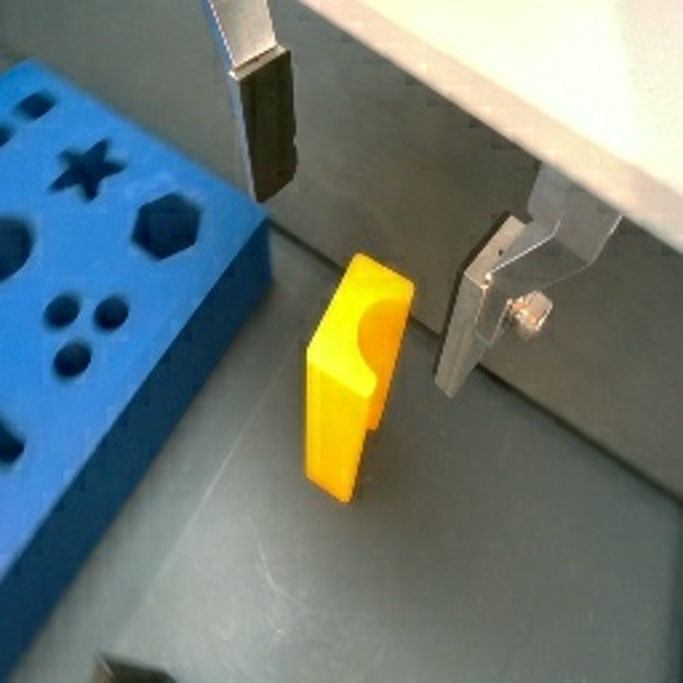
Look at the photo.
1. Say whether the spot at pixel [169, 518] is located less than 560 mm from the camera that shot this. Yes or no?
Yes
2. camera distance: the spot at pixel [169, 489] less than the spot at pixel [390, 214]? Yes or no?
Yes
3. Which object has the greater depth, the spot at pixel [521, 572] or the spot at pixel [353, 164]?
spot at pixel [353, 164]
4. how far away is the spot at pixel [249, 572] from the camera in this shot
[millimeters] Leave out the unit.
221
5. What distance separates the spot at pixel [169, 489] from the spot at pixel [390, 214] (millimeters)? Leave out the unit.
190
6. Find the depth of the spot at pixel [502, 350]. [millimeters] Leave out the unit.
267
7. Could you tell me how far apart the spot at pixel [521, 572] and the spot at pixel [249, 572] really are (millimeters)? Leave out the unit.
149
